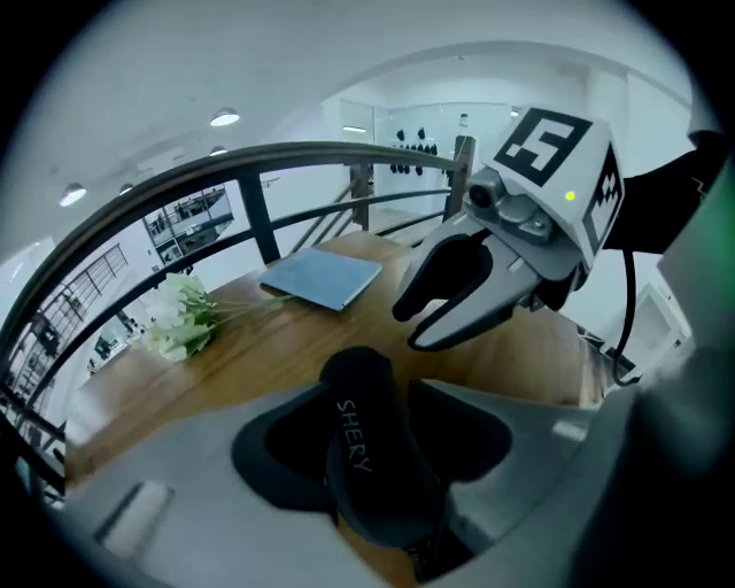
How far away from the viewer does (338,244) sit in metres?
0.448

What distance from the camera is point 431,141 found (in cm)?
261.1

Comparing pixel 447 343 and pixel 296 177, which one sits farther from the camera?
pixel 296 177

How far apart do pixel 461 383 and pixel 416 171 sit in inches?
163.75

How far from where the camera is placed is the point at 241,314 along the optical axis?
0.250m

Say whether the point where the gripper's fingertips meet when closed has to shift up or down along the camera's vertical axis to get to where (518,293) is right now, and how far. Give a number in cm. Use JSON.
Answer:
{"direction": "up", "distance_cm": 5.5}

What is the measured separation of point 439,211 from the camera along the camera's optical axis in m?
1.300

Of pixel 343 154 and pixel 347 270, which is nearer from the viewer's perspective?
pixel 347 270

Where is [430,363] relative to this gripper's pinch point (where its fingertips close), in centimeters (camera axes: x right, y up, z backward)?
(6.0, -2.3, -7.6)

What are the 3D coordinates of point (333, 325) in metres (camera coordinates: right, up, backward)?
(-0.050, -0.040, -0.234)

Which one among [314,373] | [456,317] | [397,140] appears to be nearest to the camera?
[456,317]

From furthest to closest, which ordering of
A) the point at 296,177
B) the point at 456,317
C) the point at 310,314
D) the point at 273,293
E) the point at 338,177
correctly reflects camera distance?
the point at 338,177, the point at 296,177, the point at 273,293, the point at 310,314, the point at 456,317

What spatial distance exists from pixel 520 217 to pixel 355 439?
0.169 m

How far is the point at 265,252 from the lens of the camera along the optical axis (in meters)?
0.491

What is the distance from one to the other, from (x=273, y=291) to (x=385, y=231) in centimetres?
74.7

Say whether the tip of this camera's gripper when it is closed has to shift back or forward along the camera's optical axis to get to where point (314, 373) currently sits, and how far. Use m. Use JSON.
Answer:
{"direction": "forward", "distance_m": 0.069}

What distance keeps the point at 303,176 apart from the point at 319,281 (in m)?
2.414

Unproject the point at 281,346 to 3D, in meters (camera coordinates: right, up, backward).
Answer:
(-0.114, -0.064, -0.206)

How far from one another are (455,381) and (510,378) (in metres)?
0.073

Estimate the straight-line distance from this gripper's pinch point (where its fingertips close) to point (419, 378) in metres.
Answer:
0.084

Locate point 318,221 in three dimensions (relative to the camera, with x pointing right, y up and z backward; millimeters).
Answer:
(-655, 964, -2049)

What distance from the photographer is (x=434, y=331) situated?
116 mm

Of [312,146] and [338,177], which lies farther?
[338,177]

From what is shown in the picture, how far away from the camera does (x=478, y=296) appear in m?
0.100

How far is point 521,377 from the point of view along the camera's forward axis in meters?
0.157

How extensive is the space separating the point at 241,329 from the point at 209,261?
117.4 cm

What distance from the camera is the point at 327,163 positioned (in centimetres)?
48.3
